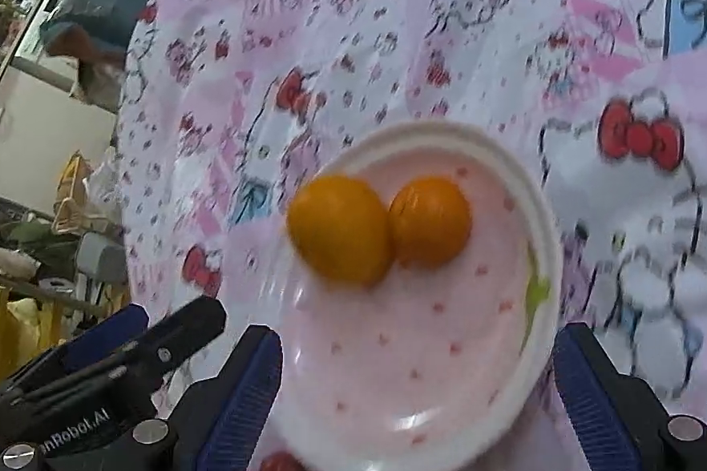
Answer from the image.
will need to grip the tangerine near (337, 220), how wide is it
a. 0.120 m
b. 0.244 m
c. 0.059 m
c.
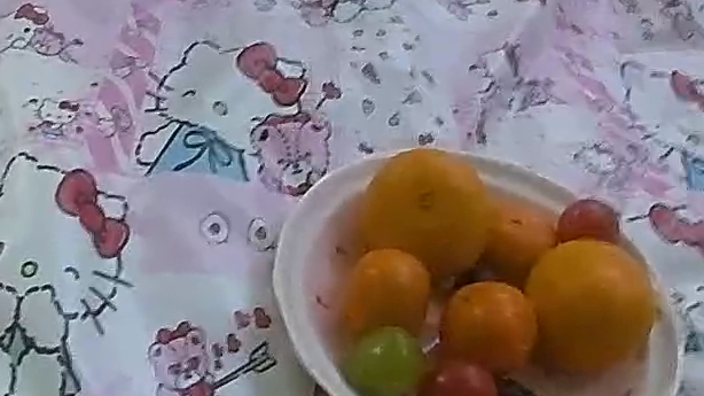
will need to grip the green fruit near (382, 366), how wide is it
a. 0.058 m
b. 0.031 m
b.
